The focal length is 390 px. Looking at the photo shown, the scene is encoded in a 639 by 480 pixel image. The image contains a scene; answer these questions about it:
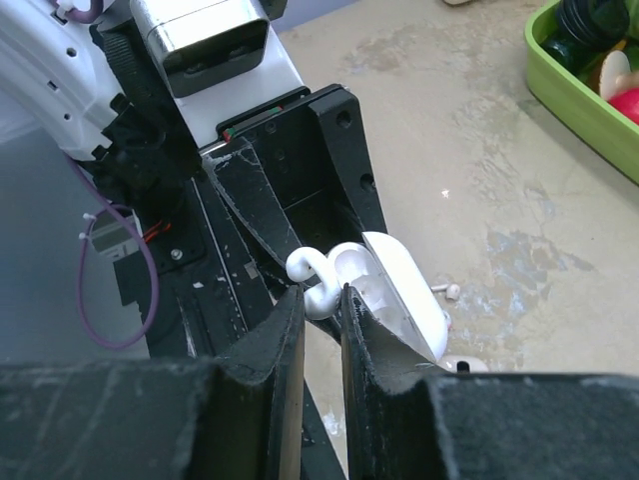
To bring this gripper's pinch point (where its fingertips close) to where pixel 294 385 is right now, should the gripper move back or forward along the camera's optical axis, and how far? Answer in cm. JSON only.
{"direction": "back", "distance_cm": 6.8}

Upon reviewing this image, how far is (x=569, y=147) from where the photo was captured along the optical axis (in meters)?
0.499

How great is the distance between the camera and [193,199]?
20.99 inches

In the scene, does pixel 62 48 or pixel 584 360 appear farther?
pixel 584 360

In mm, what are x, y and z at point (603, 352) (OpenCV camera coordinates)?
(277, 106, 389)

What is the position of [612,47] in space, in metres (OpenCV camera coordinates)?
(0.358, -0.249, 0.487)

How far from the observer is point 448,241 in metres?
0.462

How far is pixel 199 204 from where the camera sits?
52.9cm

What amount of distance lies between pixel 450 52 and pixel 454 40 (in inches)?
1.14

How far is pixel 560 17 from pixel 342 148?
1.594 feet

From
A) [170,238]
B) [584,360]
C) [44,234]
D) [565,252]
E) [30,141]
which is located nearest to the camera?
[584,360]

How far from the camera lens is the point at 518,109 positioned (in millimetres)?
535

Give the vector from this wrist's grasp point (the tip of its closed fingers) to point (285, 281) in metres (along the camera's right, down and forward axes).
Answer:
(-0.021, 0.000, 0.055)

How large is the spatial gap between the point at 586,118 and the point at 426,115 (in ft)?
0.634

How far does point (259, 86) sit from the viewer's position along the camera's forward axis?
0.579 feet

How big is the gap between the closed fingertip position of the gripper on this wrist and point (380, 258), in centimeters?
3.5

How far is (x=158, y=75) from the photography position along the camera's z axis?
0.213 m

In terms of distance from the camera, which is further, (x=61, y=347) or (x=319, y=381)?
(x=61, y=347)

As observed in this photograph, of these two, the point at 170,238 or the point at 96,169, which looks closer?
the point at 96,169

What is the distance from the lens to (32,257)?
52.1cm

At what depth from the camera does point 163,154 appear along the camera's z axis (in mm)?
277

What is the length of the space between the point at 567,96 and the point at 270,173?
448 millimetres

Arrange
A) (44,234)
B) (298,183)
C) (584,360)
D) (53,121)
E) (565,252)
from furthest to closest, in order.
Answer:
(44,234) → (565,252) → (584,360) → (53,121) → (298,183)

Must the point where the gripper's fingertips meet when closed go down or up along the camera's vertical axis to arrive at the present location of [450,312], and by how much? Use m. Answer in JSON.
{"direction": "down", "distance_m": 0.054}

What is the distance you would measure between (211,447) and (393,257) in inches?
5.49

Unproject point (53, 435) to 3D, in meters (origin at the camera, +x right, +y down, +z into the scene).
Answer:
(-0.022, 0.015, 0.031)

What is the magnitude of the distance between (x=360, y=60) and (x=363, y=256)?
0.525m
